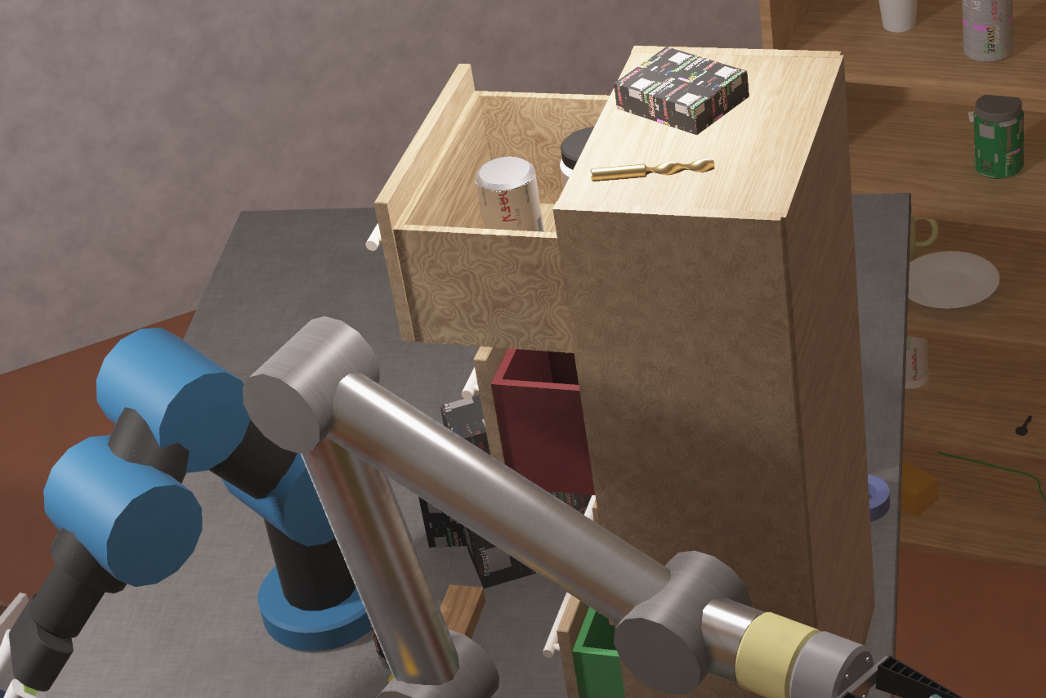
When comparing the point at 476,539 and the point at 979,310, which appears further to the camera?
the point at 979,310

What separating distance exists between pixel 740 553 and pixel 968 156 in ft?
5.329

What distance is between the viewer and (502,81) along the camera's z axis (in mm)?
4738

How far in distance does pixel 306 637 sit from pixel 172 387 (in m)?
0.394

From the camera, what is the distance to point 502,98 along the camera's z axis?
84.63 inches

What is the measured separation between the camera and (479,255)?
197.7cm

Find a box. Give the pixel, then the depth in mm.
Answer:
(681, 90), 1975 mm

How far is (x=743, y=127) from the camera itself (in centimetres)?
196.4

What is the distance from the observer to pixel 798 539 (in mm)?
2042

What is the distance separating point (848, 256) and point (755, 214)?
30.5cm

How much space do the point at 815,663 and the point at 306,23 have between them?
2.894 metres

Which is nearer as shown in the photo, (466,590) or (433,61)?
(466,590)

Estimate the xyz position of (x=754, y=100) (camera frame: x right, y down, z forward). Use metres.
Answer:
(0.202, -0.217, 1.998)

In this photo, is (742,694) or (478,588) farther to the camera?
(478,588)

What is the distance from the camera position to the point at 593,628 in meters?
2.281

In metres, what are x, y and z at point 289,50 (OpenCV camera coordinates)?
(-0.460, -0.589, 4.516)

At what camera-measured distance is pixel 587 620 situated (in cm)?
227.5

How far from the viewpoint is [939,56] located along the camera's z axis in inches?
132.02
